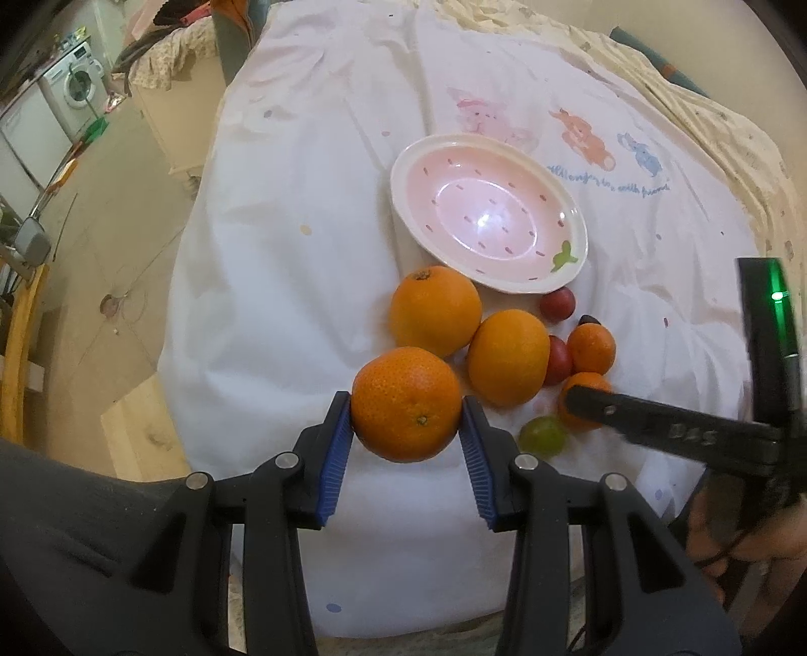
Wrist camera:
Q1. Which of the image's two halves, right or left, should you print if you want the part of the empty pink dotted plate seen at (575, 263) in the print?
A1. right

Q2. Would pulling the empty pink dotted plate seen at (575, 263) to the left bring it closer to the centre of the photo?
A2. yes

